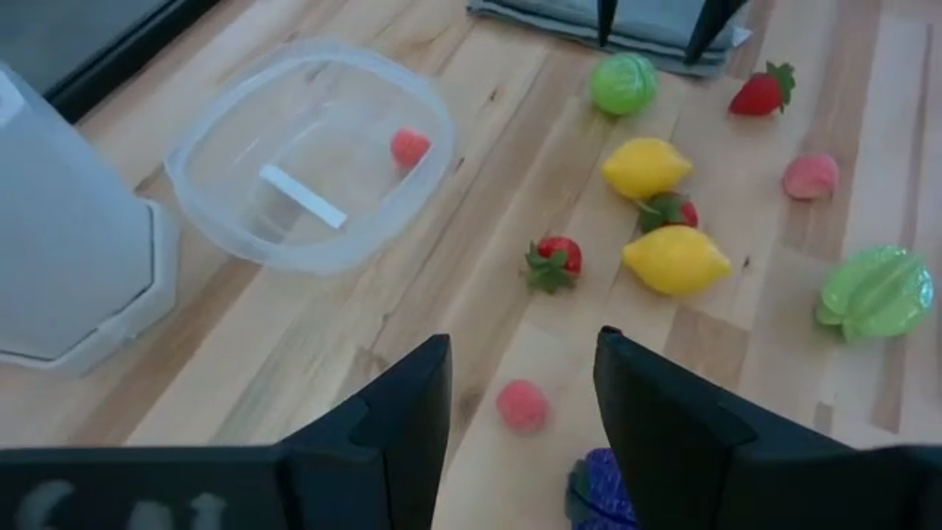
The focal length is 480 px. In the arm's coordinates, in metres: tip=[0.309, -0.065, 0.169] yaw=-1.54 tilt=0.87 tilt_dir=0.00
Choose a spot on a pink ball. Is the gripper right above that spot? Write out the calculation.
Pink ball: at (813, 174)
Where the gripper would land: (483, 465)
Error right in the picture ≈ 0.229 m
Error up in the picture ≈ 0.185 m
Picture right, in the arm's axes = (cos(yaw), sin(yaw)) = (cos(-1.54), sin(-1.54)) = (0.031, -1.000)
Picture up, in the arm's axes = (-sin(yaw), cos(yaw)) = (1.000, 0.031)
Move = error right × picture right + error up × picture up = 0.229 × (0.031, -1.000) + 0.185 × (1.000, 0.031) = (0.192, -0.223) m
Goal = tip + move = (0.309, -0.065) + (0.192, -0.223) = (0.501, -0.288) m
Distance to move = √(0.192² + (-0.223)²) = 0.294 m
Lined up (within 0.02 m)? 0.294 ≥ 0.02, so no
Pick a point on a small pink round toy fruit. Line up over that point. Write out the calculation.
Small pink round toy fruit: at (521, 399)
Where the gripper would land: (483, 465)
Error right in the picture ≈ 0.020 m
Error up in the picture ≈ 0.031 m
Picture right, in the arm's axes = (cos(yaw), sin(yaw)) = (cos(-1.54), sin(-1.54)) = (0.031, -1.000)
Picture up, in the arm's axes = (-sin(yaw), cos(yaw)) = (1.000, 0.031)
Move = error right × picture right + error up × picture up = 0.020 × (0.031, -1.000) + 0.031 × (1.000, 0.031) = (0.032, -0.019) m
Goal = tip + move = (0.309, -0.065) + (0.032, -0.019) = (0.341, -0.084) m
Distance to move = √(0.032² + (-0.019)²) = 0.037 m
Lined up to begin with (within 0.02 m)? 0.037 ≥ 0.02, so no
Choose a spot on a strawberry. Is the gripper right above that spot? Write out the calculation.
Strawberry: at (763, 96)
Where the gripper would land: (483, 465)
Error right in the picture ≈ 0.215 m
Error up in the picture ≈ 0.261 m
Picture right, in the arm's axes = (cos(yaw), sin(yaw)) = (cos(-1.54), sin(-1.54)) = (0.031, -1.000)
Picture up, in the arm's axes = (-sin(yaw), cos(yaw)) = (1.000, 0.031)
Move = error right × picture right + error up × picture up = 0.215 × (0.031, -1.000) + 0.261 × (1.000, 0.031) = (0.268, -0.207) m
Goal = tip + move = (0.309, -0.065) + (0.268, -0.207) = (0.577, -0.272) m
Distance to move = √(0.268² + (-0.207)²) = 0.339 m
Lined up (within 0.02 m)? 0.339 ≥ 0.02, so no
